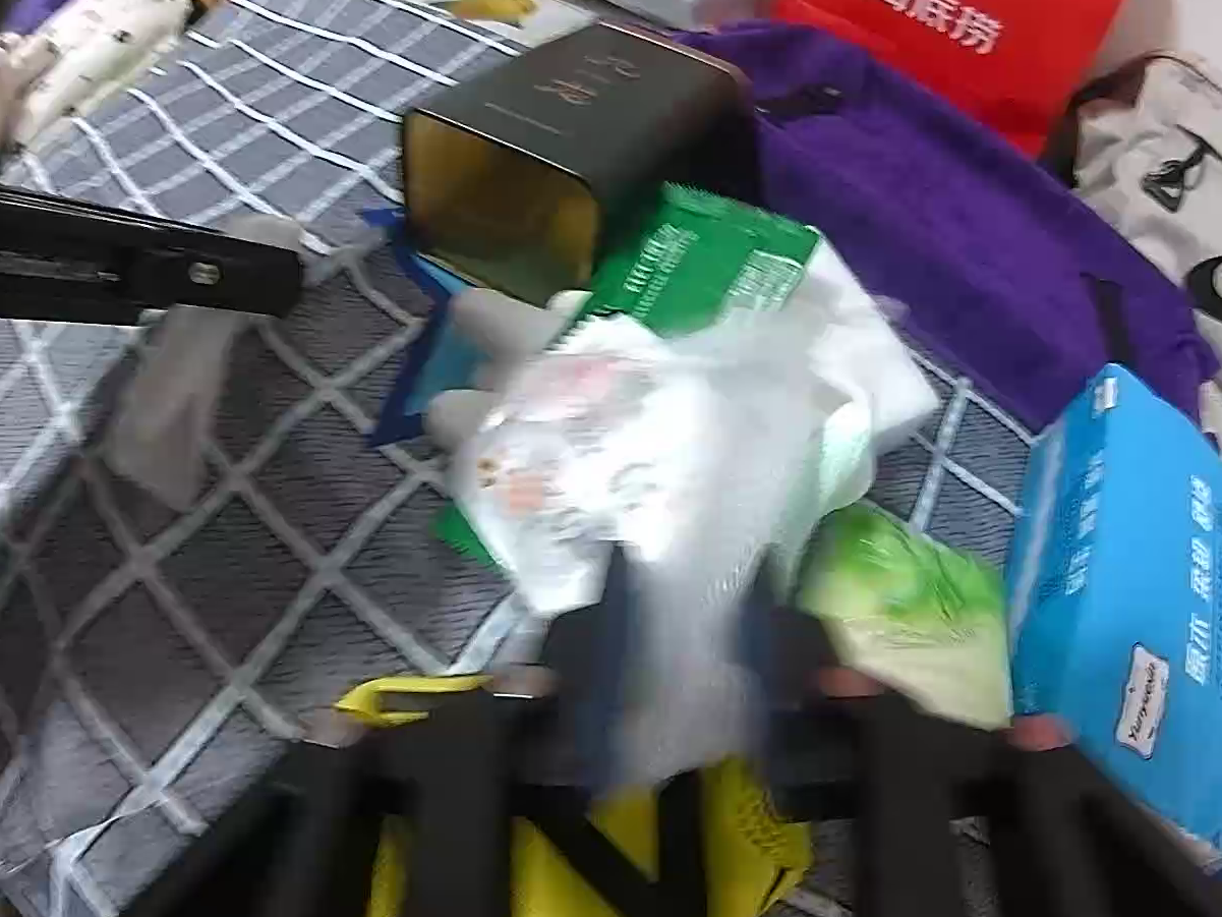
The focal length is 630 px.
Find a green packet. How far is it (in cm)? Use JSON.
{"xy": [703, 258], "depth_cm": 18.4}
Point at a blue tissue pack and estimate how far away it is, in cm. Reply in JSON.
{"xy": [1132, 556], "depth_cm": 13.4}
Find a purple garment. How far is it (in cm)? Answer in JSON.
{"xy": [929, 207], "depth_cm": 32.5}
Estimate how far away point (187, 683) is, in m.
0.106
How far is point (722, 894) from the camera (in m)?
0.099
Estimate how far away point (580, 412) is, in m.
0.137
